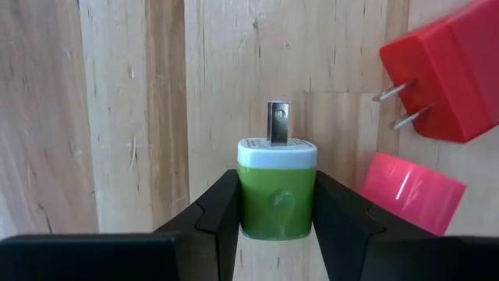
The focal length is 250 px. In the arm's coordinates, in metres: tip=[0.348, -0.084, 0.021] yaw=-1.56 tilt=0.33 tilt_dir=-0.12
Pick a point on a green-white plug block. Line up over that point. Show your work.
Green-white plug block: pixel (277, 186)
Going straight down, the gripper lands at: (274, 186)
Error right in the picture: about -0.003 m
Error up in the picture: about 0.005 m
Picture right, in the arm's axes = (cos(yaw), sin(yaw)) = (cos(-1.56), sin(-1.56)) = (0.011, -1.000)
Picture up, in the arm's axes = (-sin(yaw), cos(yaw)) = (1.000, 0.011)
Move = error right * picture right + error up * picture up = -0.003 * (0.011, -1.000) + 0.005 * (1.000, 0.011) = (0.005, 0.003) m
Goal = tip + move = (0.348, -0.084) + (0.005, 0.003) = (0.353, -0.081) m
Distance to move = sqrt(0.005^2 + 0.003^2) = 0.006 m
Lined up before moving (within 0.02 m)? 0.006 < 0.02, so yes
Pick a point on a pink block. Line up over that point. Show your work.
Pink block: pixel (409, 191)
Going straight down, the gripper lands at: (274, 186)
Error right in the picture: about 0.046 m
Error up in the picture: about 0.002 m
Picture right, in the arm's axes = (cos(yaw), sin(yaw)) = (cos(-1.56), sin(-1.56)) = (0.011, -1.000)
Picture up, in the arm's axes = (-sin(yaw), cos(yaw)) = (1.000, 0.011)
Move = error right * picture right + error up * picture up = 0.046 * (0.011, -1.000) + 0.002 * (1.000, 0.011) = (0.003, -0.046) m
Goal = tip + move = (0.348, -0.084) + (0.003, -0.046) = (0.351, -0.130) m
Distance to move = sqrt(0.003^2 + (-0.046)^2) = 0.046 m
Lined up before moving (within 0.02 m)? 0.046 >= 0.02, so no
